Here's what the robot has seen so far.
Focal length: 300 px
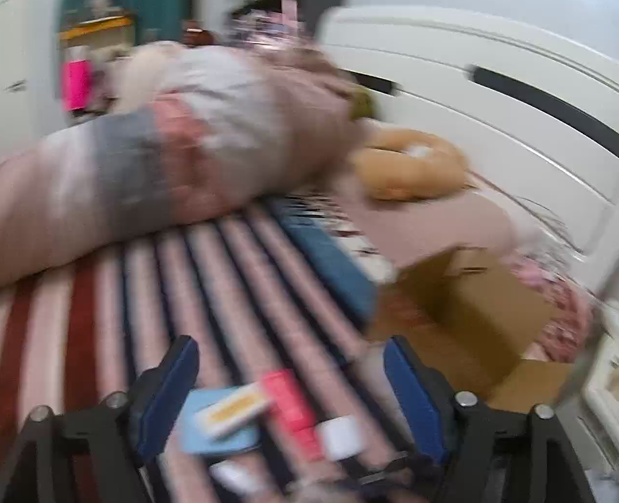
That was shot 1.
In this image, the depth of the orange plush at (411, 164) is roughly 595mm.
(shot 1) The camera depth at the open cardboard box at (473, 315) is 344mm.
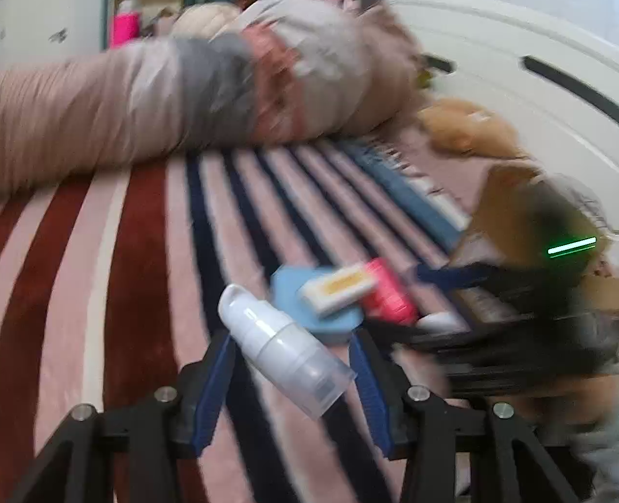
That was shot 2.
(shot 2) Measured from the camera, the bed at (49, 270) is 265mm away.
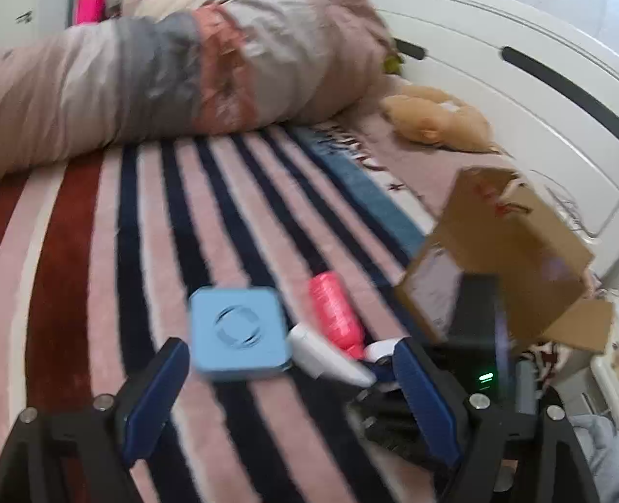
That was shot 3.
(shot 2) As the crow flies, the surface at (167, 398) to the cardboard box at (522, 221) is 315mm.
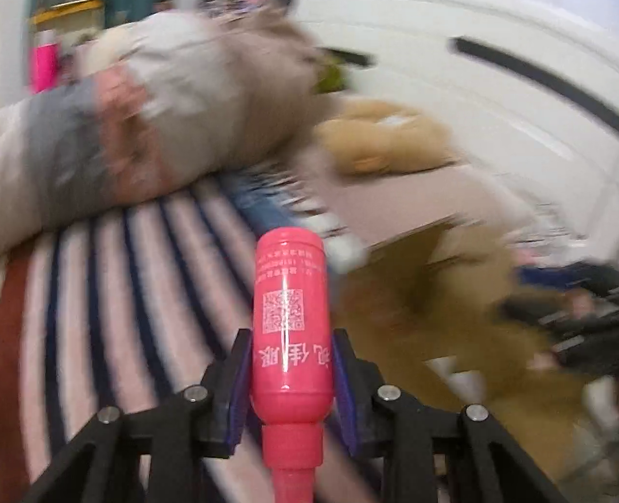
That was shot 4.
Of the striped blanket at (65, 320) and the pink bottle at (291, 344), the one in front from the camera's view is the pink bottle.
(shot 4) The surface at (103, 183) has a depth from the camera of 413mm.
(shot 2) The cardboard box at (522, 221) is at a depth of 243mm.
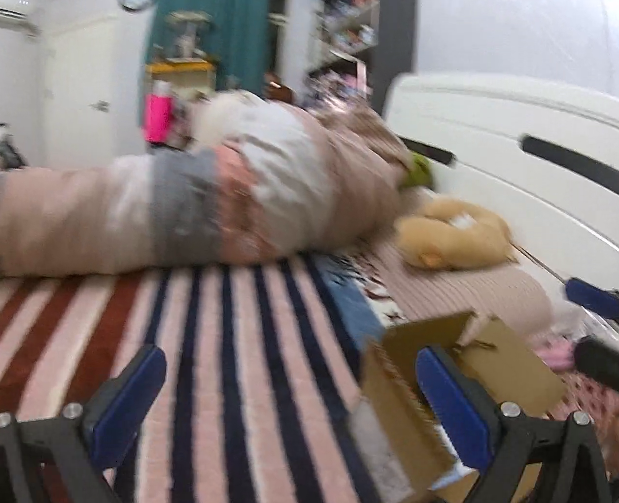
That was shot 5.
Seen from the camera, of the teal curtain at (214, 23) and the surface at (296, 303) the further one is the teal curtain at (214, 23).
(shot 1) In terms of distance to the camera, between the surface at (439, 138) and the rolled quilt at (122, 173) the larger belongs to the surface at (439, 138).
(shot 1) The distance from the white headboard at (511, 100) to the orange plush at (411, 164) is 408mm.
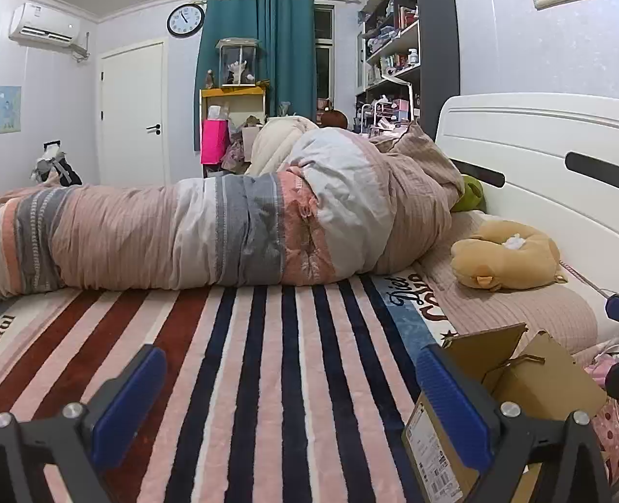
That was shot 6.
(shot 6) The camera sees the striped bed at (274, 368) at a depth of 464mm.
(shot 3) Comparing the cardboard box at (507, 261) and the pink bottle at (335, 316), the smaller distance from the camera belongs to the cardboard box.
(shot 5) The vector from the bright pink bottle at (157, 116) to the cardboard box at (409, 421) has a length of 2716mm.
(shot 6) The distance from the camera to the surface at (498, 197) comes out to 948mm.
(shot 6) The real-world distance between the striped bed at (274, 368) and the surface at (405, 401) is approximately 219mm.
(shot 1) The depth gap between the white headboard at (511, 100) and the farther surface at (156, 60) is 759mm.
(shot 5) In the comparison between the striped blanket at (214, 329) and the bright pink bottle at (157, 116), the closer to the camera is the striped blanket.
